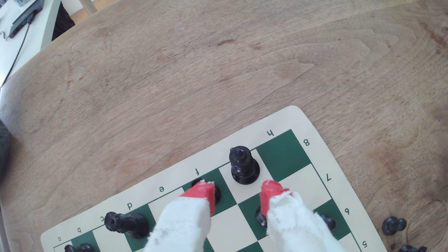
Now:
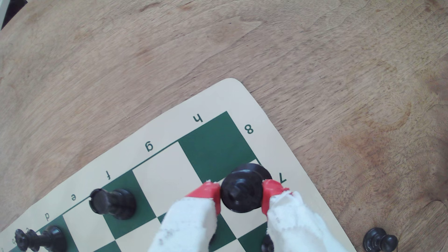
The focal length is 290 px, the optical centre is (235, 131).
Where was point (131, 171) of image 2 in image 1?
[218, 169]
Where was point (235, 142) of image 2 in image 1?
[296, 151]
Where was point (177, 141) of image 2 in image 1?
[255, 148]
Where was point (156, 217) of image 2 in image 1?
[236, 204]
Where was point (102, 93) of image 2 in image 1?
[190, 108]
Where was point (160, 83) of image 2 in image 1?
[241, 105]
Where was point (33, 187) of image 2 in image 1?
[114, 180]
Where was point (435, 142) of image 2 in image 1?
[435, 157]
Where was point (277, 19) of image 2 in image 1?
[325, 63]
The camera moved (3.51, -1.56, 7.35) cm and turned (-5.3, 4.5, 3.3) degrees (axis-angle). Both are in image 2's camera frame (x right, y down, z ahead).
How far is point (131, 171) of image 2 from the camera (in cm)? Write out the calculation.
Same point in image 1: (218, 169)
Lens distortion: too large to triangulate
Depth by eye ≈ 18.1 cm
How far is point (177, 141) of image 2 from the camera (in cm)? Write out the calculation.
Same point in image 1: (255, 148)
Lens distortion: small
With the camera's turn undone = (255, 148) rotated by (5.3, -4.5, -3.3) degrees = (232, 121)
Disparity in x = 232 - 177 = 55 px
Pixels from centre = 232 - 235 = -3 px
Depth = (focal length * move right - pixels from centre * move ahead) / disparity = (290 * 3.51 - (-3) * 7.35) / 55 = (1017.9 - (-22.05)) / 55 = 1039.95 / 55 = 18.9 cm
